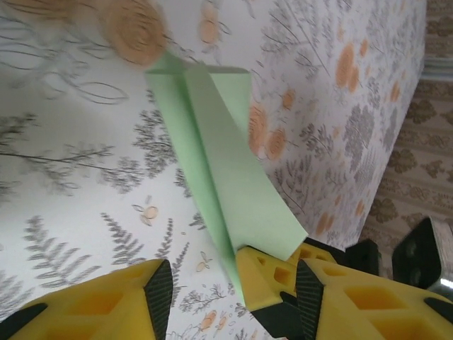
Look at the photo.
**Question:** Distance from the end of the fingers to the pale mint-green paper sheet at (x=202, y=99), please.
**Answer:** 2.9 in

